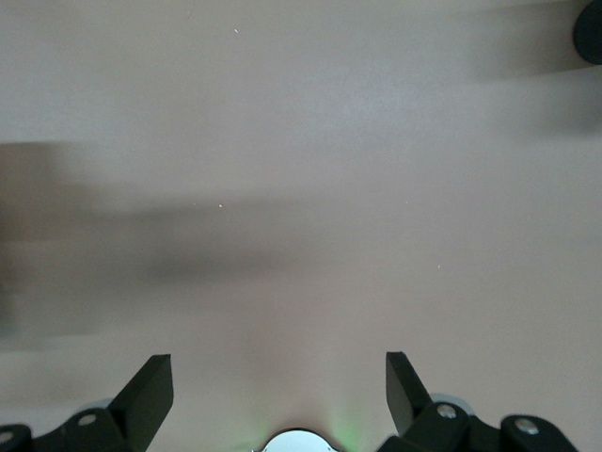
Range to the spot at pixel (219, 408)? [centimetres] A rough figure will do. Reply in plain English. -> The estimated depth of the spot at pixel (219, 408) from the camera is 71 cm.
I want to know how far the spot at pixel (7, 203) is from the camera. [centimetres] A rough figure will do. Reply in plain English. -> From the lens, the spot at pixel (7, 203) is about 63 cm away.
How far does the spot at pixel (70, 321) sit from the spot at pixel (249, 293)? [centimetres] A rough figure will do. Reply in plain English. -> Taking depth into account, the spot at pixel (249, 293) and the spot at pixel (70, 321) are 35 cm apart.
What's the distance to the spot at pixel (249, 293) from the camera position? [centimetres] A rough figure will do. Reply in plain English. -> The spot at pixel (249, 293) sits 65 cm from the camera.
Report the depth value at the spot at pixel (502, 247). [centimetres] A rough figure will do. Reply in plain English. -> The spot at pixel (502, 247) has a depth from the camera of 62 cm.
